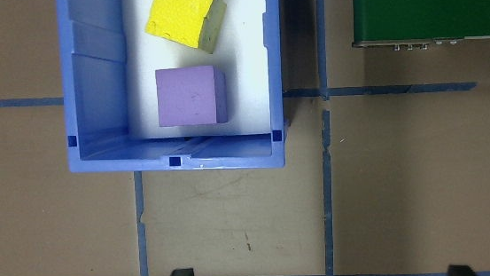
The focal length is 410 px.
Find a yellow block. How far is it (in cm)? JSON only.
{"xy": [183, 12], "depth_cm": 40.8}
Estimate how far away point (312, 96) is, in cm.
50.4
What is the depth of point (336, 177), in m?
0.514
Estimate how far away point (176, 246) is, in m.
0.532
